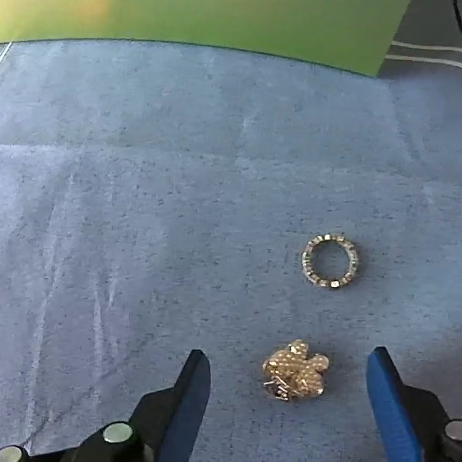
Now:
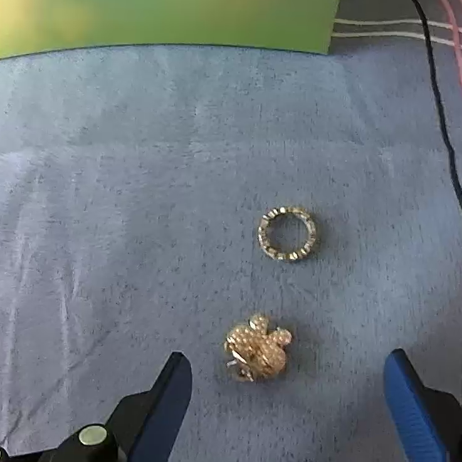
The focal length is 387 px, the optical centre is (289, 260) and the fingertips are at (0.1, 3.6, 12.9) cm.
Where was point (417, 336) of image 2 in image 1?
[442, 371]
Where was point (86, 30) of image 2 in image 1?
[128, 21]
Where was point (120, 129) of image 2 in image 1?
[163, 134]
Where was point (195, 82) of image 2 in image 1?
[243, 92]
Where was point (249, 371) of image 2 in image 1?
[286, 392]
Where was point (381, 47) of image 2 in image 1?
[428, 75]
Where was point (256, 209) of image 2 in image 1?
[301, 233]
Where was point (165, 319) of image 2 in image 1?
[204, 335]
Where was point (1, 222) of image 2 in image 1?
[31, 218]
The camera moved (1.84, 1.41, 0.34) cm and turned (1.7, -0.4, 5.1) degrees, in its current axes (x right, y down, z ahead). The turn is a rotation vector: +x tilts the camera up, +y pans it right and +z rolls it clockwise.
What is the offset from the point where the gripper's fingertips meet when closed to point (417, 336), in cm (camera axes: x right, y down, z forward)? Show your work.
Match in image 1: (442, 371)
Lens distortion: too large to triangulate
Estimated depth ≈ 14.3 cm
Right of the camera ≈ 5.0 cm
Down from the camera ≈ 3.0 cm
Offset = (right, down, depth) - fingertips = (5.0, 3.0, 14.3) - (0.1, 3.6, 12.9) = (4.9, -0.6, 1.4) cm
Between the fingers? maybe
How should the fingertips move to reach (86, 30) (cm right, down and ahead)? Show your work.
Match in image 1: (128, 21)
Lens distortion: too large to triangulate
Estimated depth ≈ 16.1 cm
Right of the camera ≈ -11.0 cm
Down from the camera ≈ -12.5 cm
Offset = (right, down, depth) - fingertips = (-11.0, -12.5, 16.1) - (0.1, 3.6, 12.9) = (-11.1, -16.1, 3.2) cm
Between the fingers? no
